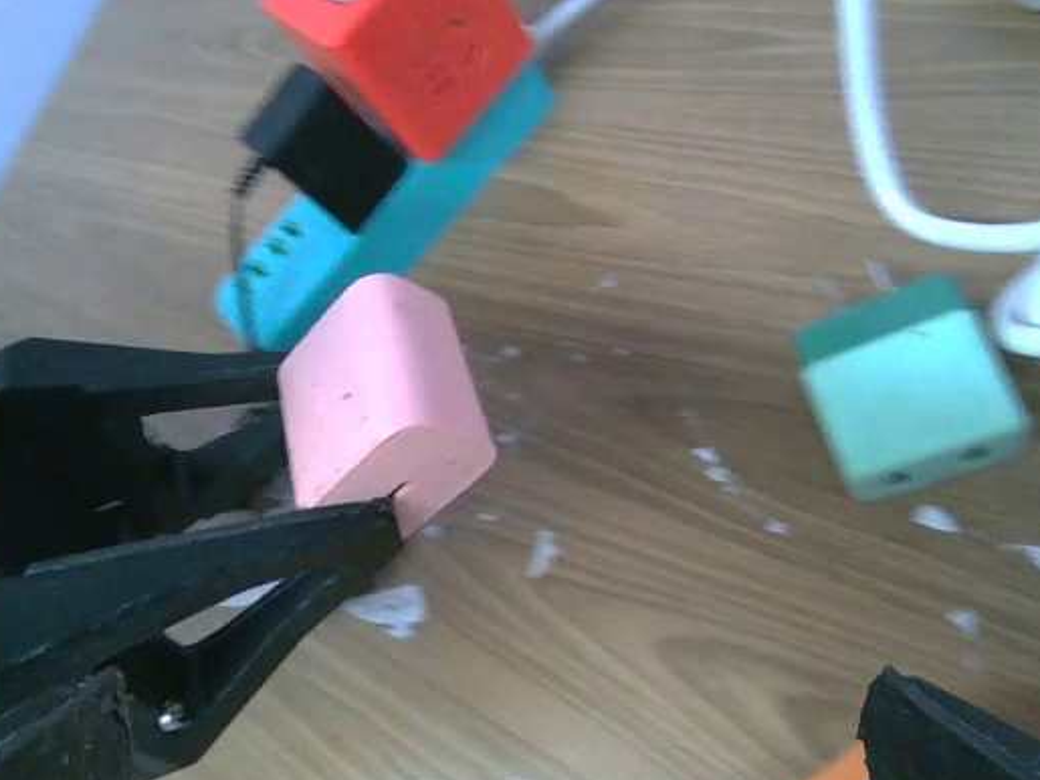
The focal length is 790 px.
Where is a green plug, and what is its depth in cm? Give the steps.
Position in the image: (907, 386)
Edges: (874, 299), (947, 477)
Apparent size = √((947 − 874)² + (477 − 299)²) = 192 px
Physical size ≈ 4.7 cm
Distance = focal length × physical size ÷ apparent size = 790 × 4.7 ÷ 192 = 19.3 cm
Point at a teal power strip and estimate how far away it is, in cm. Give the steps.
Position in the image: (307, 257)
Edges: (222, 318), (549, 107)
Apparent size = √((549 − 222)² + (318 − 107)²) = 389 px
Physical size ≈ 15.7 cm
Distance = focal length × physical size ÷ apparent size = 790 × 15.7 ÷ 389 = 31.9 cm
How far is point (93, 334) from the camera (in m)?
0.435
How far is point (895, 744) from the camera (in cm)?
8.6
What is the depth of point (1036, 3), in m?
0.224
